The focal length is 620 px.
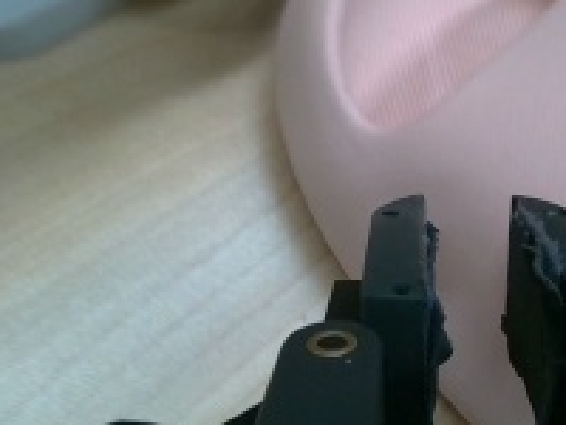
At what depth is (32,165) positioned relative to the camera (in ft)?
0.540

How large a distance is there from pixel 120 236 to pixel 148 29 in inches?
2.44

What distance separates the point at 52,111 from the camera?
0.561 feet

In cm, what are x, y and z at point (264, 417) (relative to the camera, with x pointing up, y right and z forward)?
(-2.0, -0.2, 6.2)

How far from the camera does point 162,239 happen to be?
160 millimetres

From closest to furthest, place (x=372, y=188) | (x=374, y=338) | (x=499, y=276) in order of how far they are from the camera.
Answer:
(x=374, y=338), (x=499, y=276), (x=372, y=188)

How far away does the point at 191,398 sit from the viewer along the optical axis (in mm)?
146

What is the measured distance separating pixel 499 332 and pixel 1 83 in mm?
137

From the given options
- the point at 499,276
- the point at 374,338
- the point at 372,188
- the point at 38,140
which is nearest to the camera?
the point at 374,338

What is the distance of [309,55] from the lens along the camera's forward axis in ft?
0.501

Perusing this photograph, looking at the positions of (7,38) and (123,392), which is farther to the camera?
(7,38)

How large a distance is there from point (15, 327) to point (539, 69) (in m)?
0.128

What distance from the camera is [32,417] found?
0.464 ft

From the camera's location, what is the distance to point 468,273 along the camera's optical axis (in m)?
0.113

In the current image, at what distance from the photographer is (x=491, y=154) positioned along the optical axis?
122 mm

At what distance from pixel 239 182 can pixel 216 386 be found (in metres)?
0.053

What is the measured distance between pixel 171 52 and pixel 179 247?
0.190 ft

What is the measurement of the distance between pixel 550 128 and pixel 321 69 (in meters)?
0.057

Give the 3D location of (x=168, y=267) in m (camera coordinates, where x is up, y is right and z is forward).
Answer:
(-0.014, -0.027, 0.157)

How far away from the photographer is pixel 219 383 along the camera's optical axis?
0.483 ft

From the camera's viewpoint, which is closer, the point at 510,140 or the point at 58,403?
the point at 510,140

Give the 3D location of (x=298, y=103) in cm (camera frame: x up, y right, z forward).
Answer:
(2.7, 0.5, 15.8)

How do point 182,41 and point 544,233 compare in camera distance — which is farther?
point 182,41
